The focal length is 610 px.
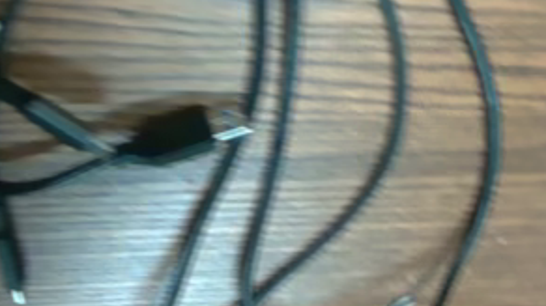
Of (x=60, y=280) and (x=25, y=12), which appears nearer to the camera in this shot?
(x=25, y=12)

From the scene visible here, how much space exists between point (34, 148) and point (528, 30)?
0.18m

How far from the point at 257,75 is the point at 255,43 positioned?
0.01 m

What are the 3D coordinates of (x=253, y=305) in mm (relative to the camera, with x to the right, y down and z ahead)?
(-9, 63, 253)

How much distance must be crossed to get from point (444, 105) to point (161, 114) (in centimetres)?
10.7

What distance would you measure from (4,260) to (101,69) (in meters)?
0.08

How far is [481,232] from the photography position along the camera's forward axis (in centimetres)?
26.4

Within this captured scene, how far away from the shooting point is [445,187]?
251 millimetres

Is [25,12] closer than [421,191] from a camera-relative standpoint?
Yes

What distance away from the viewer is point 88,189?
217mm

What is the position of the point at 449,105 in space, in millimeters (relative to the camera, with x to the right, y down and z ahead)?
(67, -18, 236)

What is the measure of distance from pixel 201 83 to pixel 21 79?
60mm

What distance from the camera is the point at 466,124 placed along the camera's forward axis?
0.791 ft

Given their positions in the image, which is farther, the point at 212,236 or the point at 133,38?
the point at 212,236

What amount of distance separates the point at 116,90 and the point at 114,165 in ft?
0.09

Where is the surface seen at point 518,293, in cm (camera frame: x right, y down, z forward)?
(11.2, 6.4, 28.3)

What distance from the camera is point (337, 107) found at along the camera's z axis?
226 millimetres

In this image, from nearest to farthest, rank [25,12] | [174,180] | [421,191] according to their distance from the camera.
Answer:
[25,12] → [174,180] → [421,191]

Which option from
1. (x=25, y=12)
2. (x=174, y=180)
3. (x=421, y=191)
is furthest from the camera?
(x=421, y=191)

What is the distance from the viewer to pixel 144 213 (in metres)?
0.23

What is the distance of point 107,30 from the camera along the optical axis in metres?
0.20

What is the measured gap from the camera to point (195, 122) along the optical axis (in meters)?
0.21

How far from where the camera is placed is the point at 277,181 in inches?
9.17
